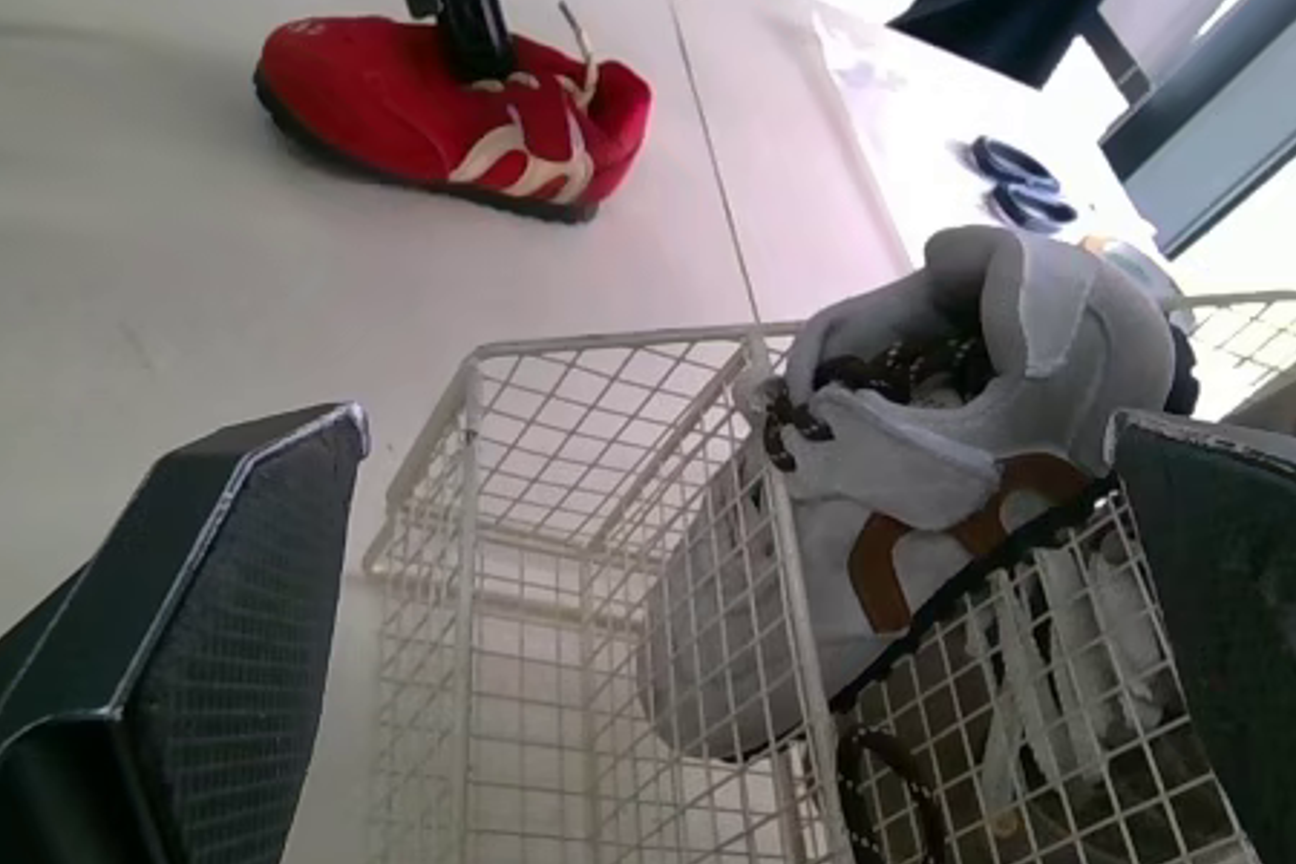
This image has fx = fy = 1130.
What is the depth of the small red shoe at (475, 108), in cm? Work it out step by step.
Actual size ≈ 15.3 cm
Edges: (262, 59), (638, 146)
Size in pixels = √((638 − 262)² + (146 − 59)²) = 386 px
Depth = focal length × actual size ÷ size in pixels = 1130 × 15.3 ÷ 386 = 44.8 cm
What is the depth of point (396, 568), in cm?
34.0
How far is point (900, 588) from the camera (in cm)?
25.8
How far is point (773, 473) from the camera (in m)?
0.255
